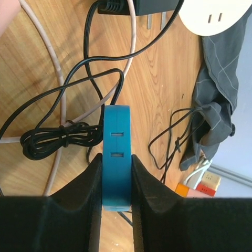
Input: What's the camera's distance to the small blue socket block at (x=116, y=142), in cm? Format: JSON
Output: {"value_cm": 12.9}
